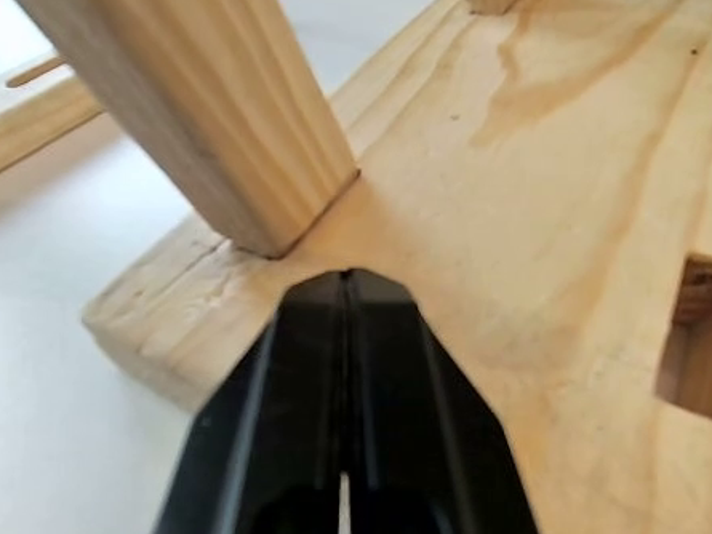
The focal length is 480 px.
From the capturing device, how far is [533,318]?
0.321 feet

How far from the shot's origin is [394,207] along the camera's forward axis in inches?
4.84

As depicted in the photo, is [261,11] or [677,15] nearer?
[261,11]

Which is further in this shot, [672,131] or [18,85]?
[18,85]

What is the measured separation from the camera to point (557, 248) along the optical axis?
110 millimetres

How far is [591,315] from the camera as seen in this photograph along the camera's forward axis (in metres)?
0.10

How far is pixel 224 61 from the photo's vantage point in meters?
0.09

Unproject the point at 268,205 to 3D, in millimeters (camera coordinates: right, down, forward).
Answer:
(-20, -14, 108)

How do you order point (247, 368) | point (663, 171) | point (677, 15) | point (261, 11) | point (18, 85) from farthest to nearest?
1. point (18, 85)
2. point (677, 15)
3. point (663, 171)
4. point (261, 11)
5. point (247, 368)

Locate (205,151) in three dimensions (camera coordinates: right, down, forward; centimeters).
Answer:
(-3.0, -2.3, 9.5)

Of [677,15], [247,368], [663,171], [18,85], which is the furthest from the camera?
[18,85]

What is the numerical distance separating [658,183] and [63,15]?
5.07 inches

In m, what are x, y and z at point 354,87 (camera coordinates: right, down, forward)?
(-0.001, -0.062, 0.169)

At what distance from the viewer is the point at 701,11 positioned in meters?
0.17

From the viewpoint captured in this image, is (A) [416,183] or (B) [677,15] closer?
(A) [416,183]

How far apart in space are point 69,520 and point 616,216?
13.6 centimetres

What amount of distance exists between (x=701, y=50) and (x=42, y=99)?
249 millimetres

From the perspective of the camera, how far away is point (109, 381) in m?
0.12

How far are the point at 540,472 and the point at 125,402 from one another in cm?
9.5

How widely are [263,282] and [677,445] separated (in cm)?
8.2

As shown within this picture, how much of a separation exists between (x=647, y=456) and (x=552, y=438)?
0.045 ft

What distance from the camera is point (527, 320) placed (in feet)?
0.32

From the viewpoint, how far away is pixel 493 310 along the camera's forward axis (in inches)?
3.91
